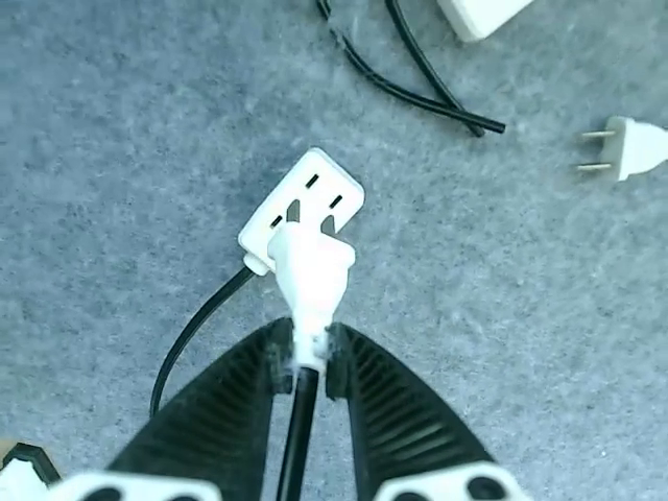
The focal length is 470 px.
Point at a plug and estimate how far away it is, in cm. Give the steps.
Location: (634, 145)
Opposite edges: (619, 181), (629, 118)
Apparent span = sqrt((629 - 619)**2 + (181 - 118)**2) = 64 px
Real span ~ 2.3 cm
Distance = focal length * real span / apparent span = 470 * 2.3 / 64 = 16.9 cm
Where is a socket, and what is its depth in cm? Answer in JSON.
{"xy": [326, 190], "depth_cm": 18.1}
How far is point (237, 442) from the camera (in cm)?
8.7
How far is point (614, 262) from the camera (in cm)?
20.7
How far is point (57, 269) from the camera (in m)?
0.208
